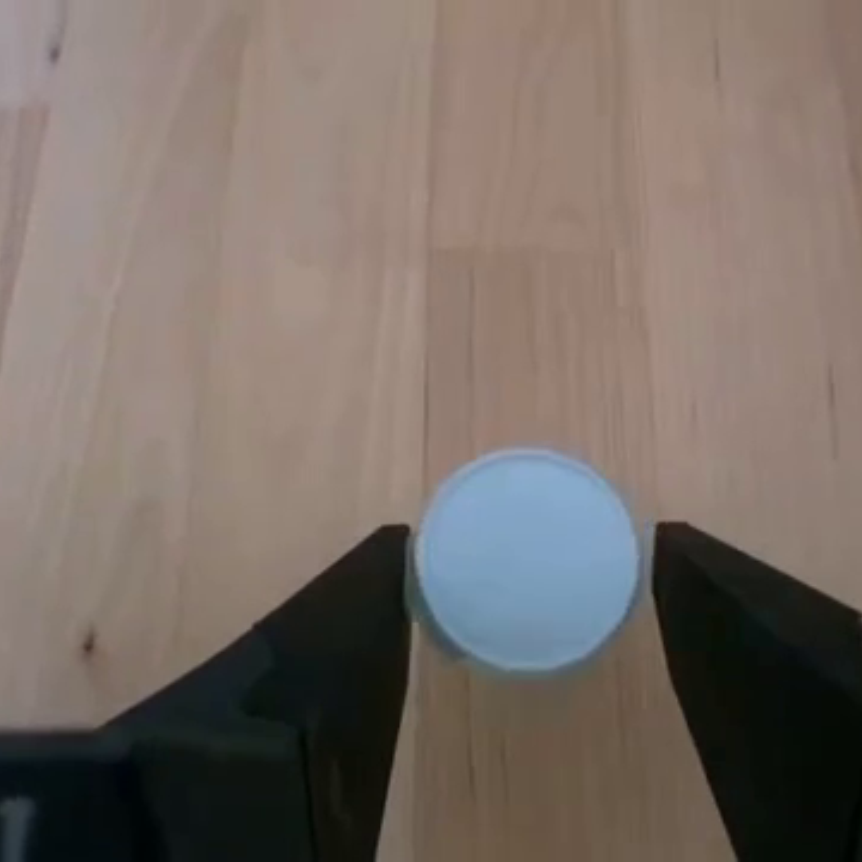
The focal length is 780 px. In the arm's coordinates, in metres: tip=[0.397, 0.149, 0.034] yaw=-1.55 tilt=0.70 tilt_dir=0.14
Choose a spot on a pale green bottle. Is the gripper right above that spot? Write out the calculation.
Pale green bottle: pixel (525, 559)
Spot straight below the gripper: (547, 563)
Error right in the picture ≈ -0.002 m
Error up in the picture ≈ -0.002 m
Picture right, in the arm's axes = (cos(yaw), sin(yaw)) = (cos(-1.55), sin(-1.55)) = (0.021, -1.000)
Picture up, in the arm's axes = (-sin(yaw), cos(yaw)) = (1.000, 0.021)
Move = error right × picture right + error up × picture up = -0.002 × (0.021, -1.000) + (-0.002) × (1.000, 0.021) = (-0.002, 0.002) m
Target = tip + move = (0.397, 0.149) + (-0.002, 0.002) = (0.395, 0.151) m
Distance to move = √((-0.002)² + 0.002²) = 0.003 m
Lined up (within 0.02 m)? 0.003 < 0.02, so yes
